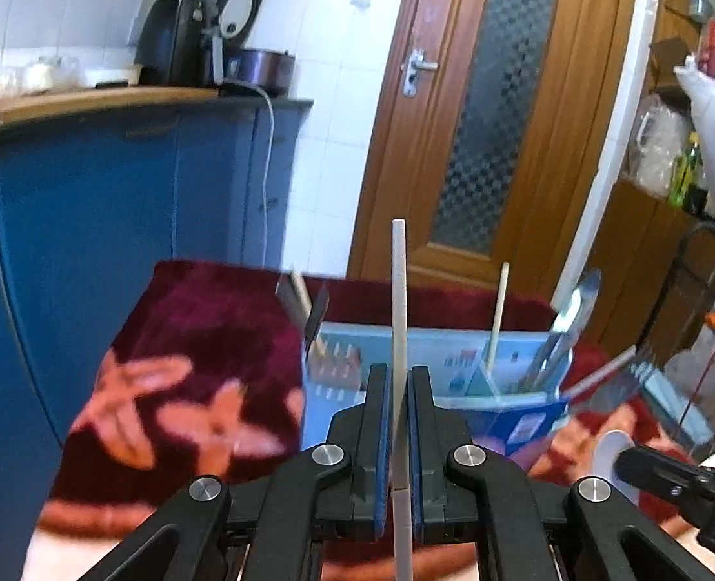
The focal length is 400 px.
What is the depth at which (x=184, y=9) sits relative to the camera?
0.812 meters

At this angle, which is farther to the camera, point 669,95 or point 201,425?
point 669,95

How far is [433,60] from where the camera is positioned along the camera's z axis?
4.046 feet

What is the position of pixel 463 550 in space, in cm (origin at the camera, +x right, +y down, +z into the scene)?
(6.5, 17.5, 21.8)

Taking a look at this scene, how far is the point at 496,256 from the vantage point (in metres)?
1.507

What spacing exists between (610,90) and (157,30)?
154.0 centimetres

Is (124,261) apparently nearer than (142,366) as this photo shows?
No

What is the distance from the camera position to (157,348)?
0.347 m

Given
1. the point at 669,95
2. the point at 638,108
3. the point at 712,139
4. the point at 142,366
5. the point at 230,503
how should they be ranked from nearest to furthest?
1. the point at 230,503
2. the point at 142,366
3. the point at 712,139
4. the point at 669,95
5. the point at 638,108

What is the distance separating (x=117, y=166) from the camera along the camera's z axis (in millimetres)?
609

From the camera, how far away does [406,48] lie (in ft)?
4.056

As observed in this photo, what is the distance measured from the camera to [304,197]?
1587 mm

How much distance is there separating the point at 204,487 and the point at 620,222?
1366mm

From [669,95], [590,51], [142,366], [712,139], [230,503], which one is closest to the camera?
[230,503]

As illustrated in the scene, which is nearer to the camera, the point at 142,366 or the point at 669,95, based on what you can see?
the point at 142,366

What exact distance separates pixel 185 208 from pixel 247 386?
696mm

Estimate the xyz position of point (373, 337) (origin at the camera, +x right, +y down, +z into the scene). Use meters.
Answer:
(0.010, 0.031, 0.259)

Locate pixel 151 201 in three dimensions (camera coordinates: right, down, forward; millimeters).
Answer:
(-439, -181, 749)

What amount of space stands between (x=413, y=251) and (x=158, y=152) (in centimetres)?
106.7

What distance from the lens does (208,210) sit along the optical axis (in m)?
0.995

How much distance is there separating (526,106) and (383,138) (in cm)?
54.8

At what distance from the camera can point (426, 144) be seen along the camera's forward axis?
1377 mm

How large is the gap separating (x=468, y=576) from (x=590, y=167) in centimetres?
149.2
